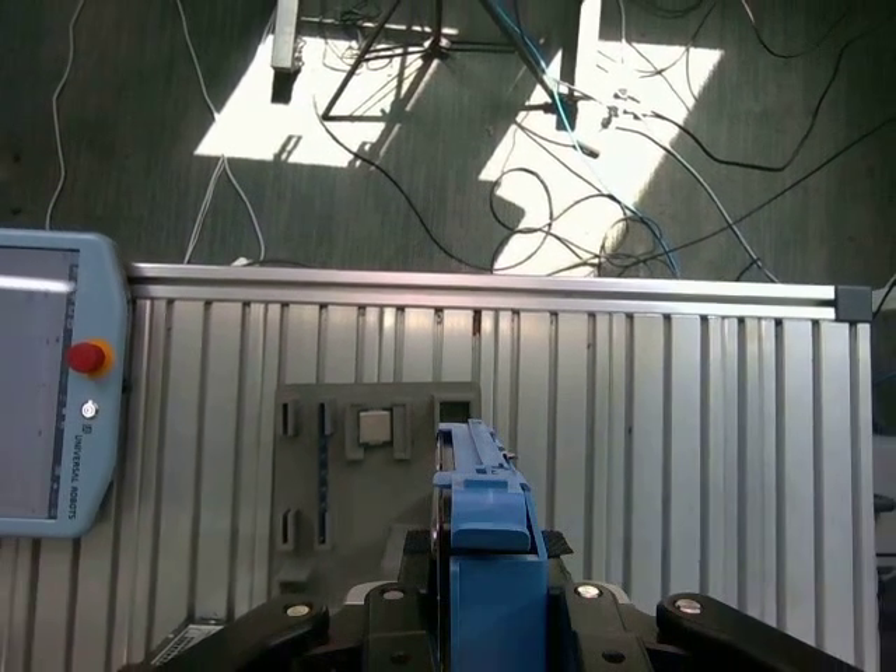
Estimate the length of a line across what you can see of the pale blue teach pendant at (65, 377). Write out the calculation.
Physical size ~ 29.7 cm
Endpoints: (65, 231), (65, 538)
Apparent size = 538 - 231 = 307 px
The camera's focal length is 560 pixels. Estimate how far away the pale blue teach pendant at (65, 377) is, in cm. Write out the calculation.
Depth = focal length * physical size / apparent size = 560 * 29.7 / 307 = 54.2 cm
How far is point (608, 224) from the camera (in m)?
1.449
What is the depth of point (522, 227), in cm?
144.2
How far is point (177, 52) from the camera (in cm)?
146.1
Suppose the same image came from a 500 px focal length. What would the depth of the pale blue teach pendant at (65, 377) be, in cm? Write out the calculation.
Depth = focal length * physical size / apparent size = 500 * 29.7 / 307 = 48.4 cm
